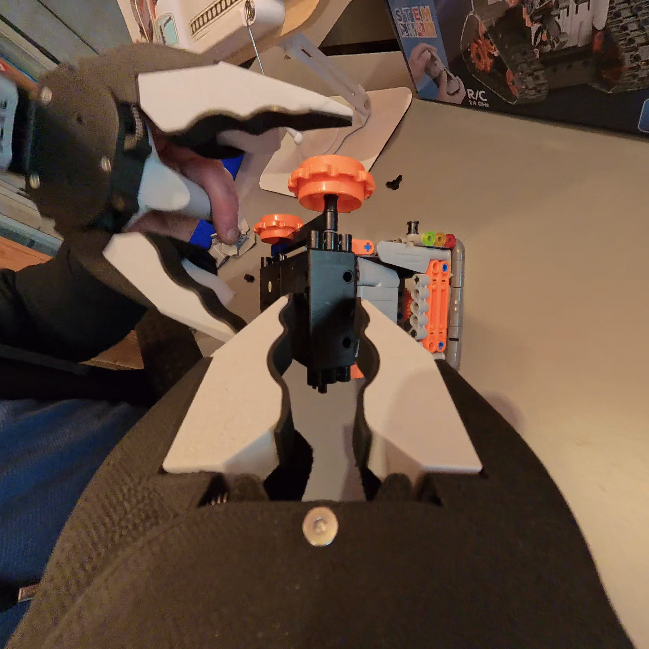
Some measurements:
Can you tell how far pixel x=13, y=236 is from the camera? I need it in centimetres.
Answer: approx. 340.9 cm
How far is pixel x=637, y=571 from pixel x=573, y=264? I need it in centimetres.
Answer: approx. 17.4 cm
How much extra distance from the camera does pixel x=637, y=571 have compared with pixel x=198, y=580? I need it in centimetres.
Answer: approx. 9.8 cm
